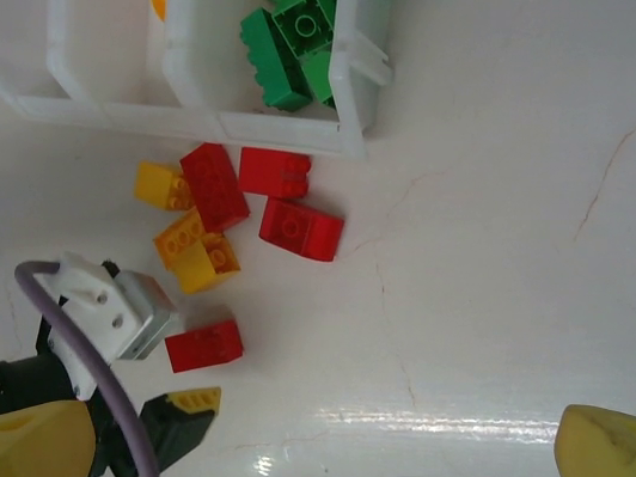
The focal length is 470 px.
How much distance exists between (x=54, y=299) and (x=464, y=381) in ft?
0.862

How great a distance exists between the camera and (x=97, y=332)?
27.0 cm

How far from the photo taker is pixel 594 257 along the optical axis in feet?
0.873

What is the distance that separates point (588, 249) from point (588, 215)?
19 millimetres

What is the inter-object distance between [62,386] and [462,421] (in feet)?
0.833

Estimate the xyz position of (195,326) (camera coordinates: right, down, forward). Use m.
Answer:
(-0.108, 0.078, 0.411)

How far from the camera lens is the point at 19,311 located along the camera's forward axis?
0.537m

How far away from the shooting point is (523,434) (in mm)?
289

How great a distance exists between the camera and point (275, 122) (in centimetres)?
30.8

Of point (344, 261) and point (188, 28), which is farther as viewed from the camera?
point (344, 261)

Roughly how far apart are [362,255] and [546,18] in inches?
7.10

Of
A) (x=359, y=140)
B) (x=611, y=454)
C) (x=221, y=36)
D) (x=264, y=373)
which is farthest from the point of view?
(x=264, y=373)

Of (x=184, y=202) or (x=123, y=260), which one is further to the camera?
(x=123, y=260)

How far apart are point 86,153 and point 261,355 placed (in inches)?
10.52

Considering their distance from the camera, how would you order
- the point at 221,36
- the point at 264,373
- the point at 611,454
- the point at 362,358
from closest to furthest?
the point at 611,454 < the point at 221,36 < the point at 362,358 < the point at 264,373

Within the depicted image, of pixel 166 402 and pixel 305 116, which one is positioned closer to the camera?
pixel 166 402

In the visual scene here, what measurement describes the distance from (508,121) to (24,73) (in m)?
0.423

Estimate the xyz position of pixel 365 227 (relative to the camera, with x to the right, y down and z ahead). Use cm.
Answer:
(3.3, -0.7, 33.1)

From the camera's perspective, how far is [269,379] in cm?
37.7

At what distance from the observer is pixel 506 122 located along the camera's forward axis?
0.933 ft

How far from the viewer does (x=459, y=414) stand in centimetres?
30.7

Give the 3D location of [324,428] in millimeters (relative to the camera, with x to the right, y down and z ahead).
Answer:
(5, 147, 356)

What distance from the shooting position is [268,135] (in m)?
0.318
